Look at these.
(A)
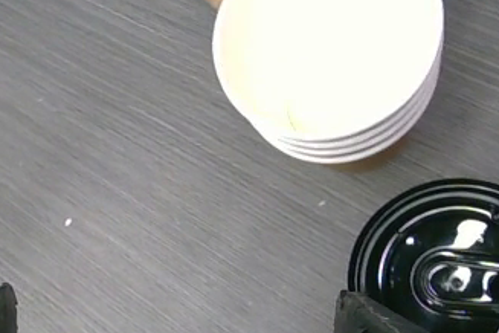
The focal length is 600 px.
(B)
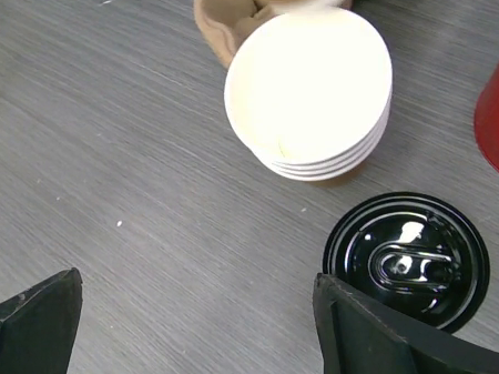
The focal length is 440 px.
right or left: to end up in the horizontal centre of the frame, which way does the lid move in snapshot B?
left
